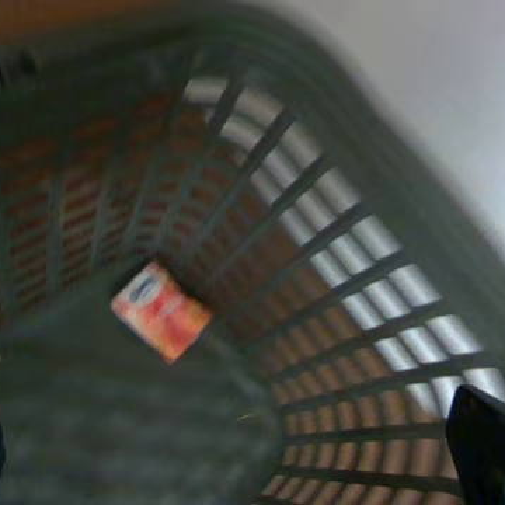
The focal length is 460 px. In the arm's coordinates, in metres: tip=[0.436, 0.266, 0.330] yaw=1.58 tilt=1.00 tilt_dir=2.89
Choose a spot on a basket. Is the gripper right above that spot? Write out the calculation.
Basket: pixel (167, 135)
Where the gripper would land: (73, 472)
Gap right in the image ≈ 0.009 m
Gap up in the image ≈ 0.181 m
Image right, in the arm's axes = (cos(yaw), sin(yaw)) = (cos(1.58), sin(1.58)) = (-0.009, 1.000)
Image up, in the arm's axes = (-sin(yaw), cos(yaw)) = (-1.000, -0.009)
Move = gap right * image right + gap up * image up = 0.009 * (-0.009, 1.000) + 0.181 * (-1.000, -0.009) = (-0.181, 0.007) m
Target = tip + move = (0.436, 0.266) + (-0.181, 0.007) = (0.255, 0.273) m
Length of the move = sqrt((-0.181)^2 + 0.007^2) = 0.181 m
Lined up (within 0.02 m)? 0.181 >= 0.02, so no
